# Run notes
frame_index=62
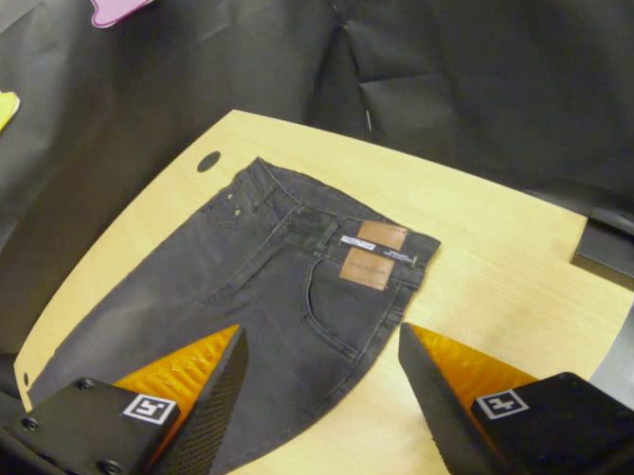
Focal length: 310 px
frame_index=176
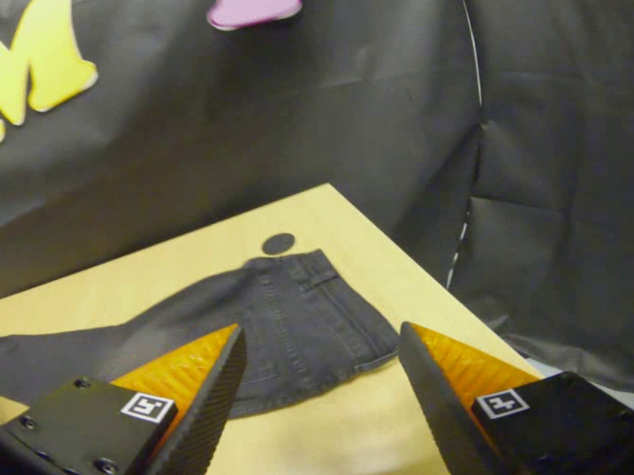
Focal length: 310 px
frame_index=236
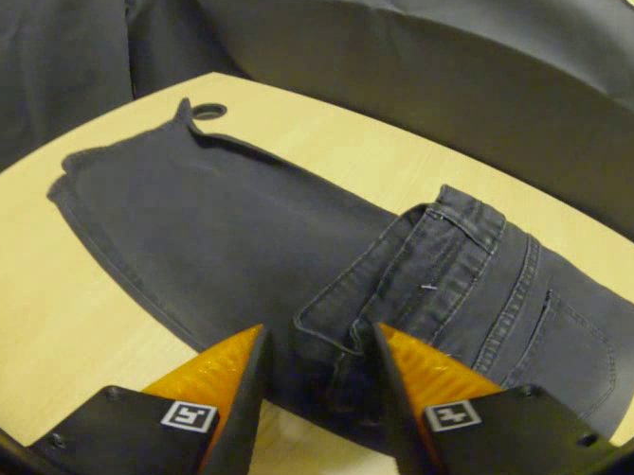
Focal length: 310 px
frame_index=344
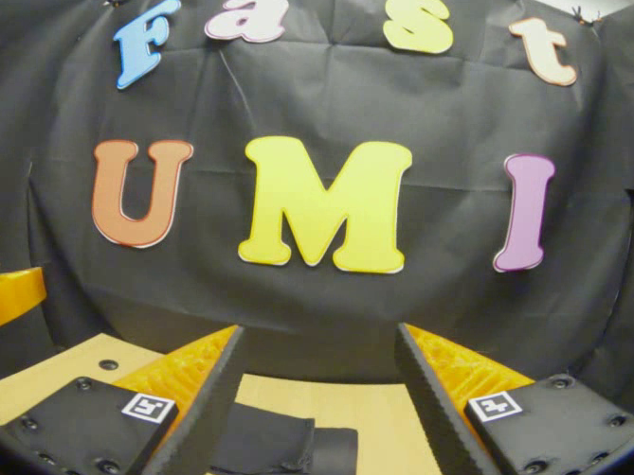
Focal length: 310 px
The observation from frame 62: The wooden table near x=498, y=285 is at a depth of 19.7 cm.
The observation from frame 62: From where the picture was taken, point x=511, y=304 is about 18.4 cm away.
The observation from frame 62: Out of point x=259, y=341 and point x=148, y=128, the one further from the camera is point x=148, y=128.
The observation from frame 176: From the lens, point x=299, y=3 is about 38.4 cm away.
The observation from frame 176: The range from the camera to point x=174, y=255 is 48.9 cm.
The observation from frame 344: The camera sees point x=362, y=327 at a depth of 62.5 cm.
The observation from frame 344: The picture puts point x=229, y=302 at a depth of 63.3 cm.
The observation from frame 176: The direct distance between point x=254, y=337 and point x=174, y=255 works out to 28.4 cm.
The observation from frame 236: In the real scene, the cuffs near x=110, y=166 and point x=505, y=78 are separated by 45.1 cm, point to point.
